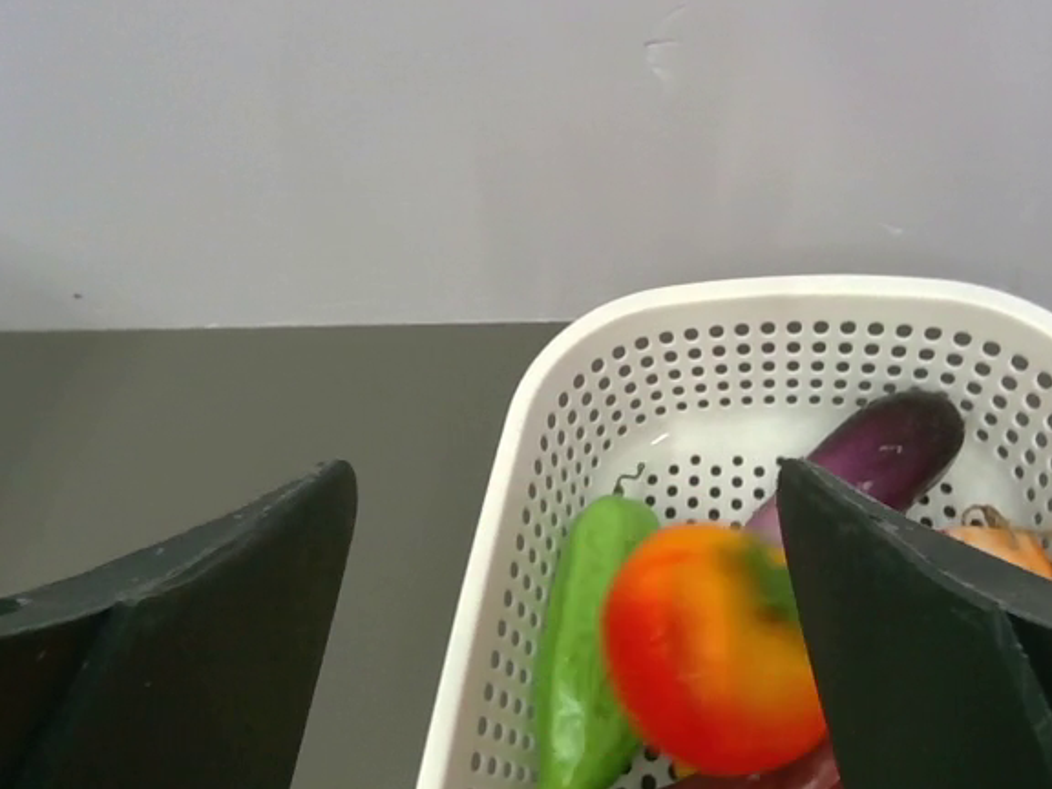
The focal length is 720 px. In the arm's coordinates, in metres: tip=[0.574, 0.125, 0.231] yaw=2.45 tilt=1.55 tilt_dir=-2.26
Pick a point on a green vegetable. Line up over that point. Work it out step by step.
Green vegetable: pixel (587, 742)
Spot straight below the gripper: (635, 637)
Gap right in the image ≈ -0.027 m
Gap up in the image ≈ -0.019 m
Image right, in the arm's axes = (cos(yaw), sin(yaw)) = (cos(2.45), sin(2.45)) = (-0.770, 0.638)
Image up, in the arm's axes = (-sin(yaw), cos(yaw)) = (-0.638, -0.770)
Move = gap right · image right + gap up · image up = -0.027 · (-0.770, 0.638) + (-0.019) · (-0.638, -0.770) = (0.033, -0.003) m
Target = tip + move = (0.574, 0.125) + (0.033, -0.003) = (0.607, 0.122) m
Distance to move = √(0.033² + (-0.003)²) = 0.033 m
Lined up before moving (within 0.02 m)? 0.033 ≥ 0.02, so no
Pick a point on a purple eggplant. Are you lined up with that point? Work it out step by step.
Purple eggplant: pixel (899, 444)
Spot straight below the gripper: (635, 637)
Gap right in the image ≈ 0.110 m
Gap up in the image ≈ 0.088 m
Image right, in the arm's axes = (cos(yaw), sin(yaw)) = (cos(2.45), sin(2.45)) = (-0.770, 0.638)
Image up, in the arm's axes = (-sin(yaw), cos(yaw)) = (-0.638, -0.770)
Move = gap right · image right + gap up · image up = 0.110 · (-0.770, 0.638) + 0.088 · (-0.638, -0.770) = (-0.141, 0.002) m
Target = tip + move = (0.574, 0.125) + (-0.141, 0.002) = (0.433, 0.127) m
Distance to move = √((-0.141)² + 0.002²) = 0.141 m
Lined up (within 0.02 m)? 0.141 ≥ 0.02, so no
